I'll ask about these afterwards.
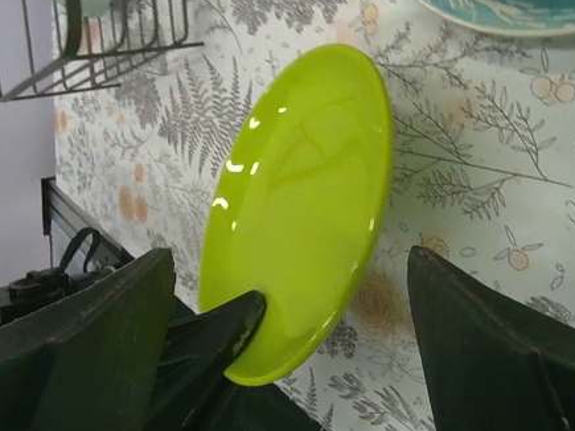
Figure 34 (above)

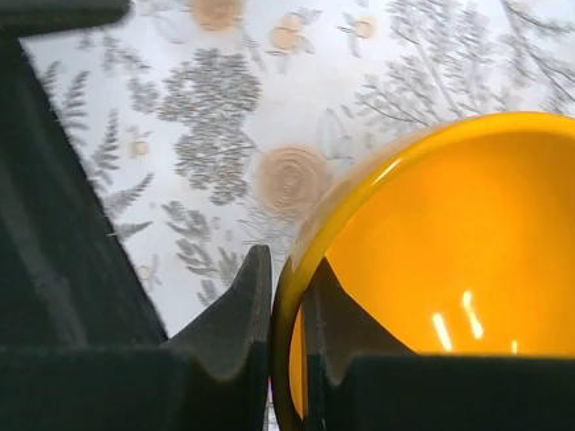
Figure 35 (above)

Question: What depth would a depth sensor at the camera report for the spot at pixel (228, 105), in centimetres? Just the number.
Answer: 28.2

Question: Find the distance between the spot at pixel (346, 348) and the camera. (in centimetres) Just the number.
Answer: 7.7

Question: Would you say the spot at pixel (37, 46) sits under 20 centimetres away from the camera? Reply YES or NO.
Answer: NO

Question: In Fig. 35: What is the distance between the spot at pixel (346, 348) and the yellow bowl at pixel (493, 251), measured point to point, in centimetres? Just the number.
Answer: 10.8

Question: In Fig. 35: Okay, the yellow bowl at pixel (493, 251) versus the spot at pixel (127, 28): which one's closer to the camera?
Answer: yellow bowl at pixel (493, 251)

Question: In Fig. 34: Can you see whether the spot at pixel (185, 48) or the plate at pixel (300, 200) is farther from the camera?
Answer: spot at pixel (185, 48)

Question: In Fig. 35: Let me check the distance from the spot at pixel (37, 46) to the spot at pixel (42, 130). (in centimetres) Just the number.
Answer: 4.9

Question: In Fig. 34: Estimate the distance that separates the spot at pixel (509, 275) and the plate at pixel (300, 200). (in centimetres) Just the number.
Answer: 10.2

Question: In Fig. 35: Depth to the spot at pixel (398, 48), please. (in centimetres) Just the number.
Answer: 25.9

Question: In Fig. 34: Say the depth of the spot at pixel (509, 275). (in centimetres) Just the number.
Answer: 23.8

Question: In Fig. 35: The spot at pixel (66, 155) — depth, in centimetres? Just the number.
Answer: 30.8

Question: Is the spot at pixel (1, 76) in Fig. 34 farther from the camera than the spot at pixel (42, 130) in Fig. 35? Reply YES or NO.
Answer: YES

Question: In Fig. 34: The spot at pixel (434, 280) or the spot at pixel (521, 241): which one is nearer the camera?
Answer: spot at pixel (434, 280)

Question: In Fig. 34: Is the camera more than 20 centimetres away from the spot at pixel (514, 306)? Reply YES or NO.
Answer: NO

